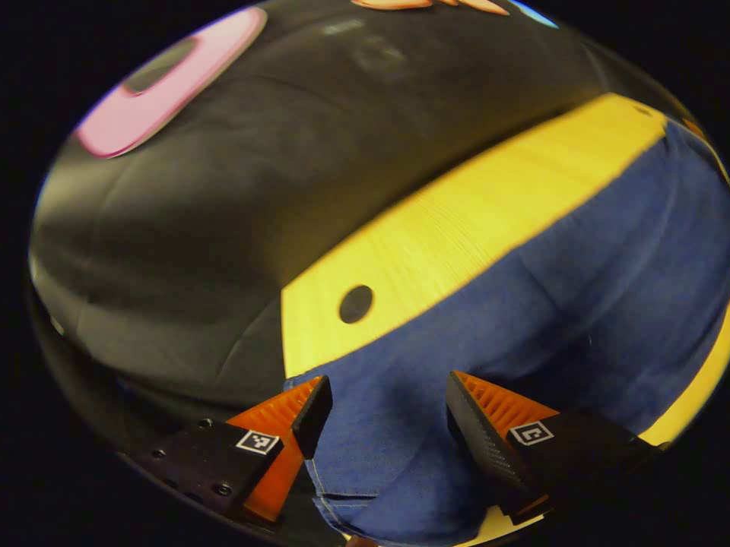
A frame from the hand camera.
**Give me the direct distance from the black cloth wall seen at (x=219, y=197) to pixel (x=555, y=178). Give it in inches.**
17.5 inches

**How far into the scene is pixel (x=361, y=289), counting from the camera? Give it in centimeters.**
32.9 centimeters

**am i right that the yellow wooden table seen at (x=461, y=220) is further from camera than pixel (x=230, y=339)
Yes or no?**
no

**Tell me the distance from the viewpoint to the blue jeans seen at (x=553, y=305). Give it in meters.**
0.167 meters

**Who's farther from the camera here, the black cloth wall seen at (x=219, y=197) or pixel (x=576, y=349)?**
the black cloth wall seen at (x=219, y=197)

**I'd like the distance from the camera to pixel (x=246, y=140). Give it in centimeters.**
22.1 centimeters

